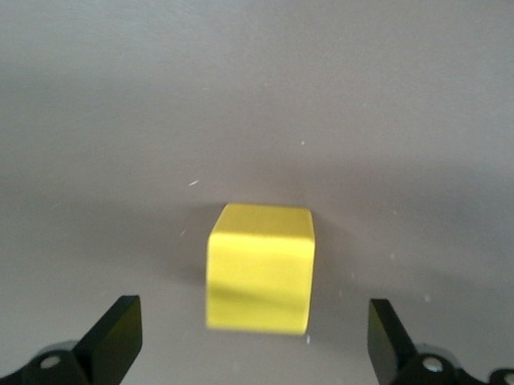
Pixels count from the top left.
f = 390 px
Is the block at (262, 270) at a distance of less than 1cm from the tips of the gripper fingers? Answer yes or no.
No
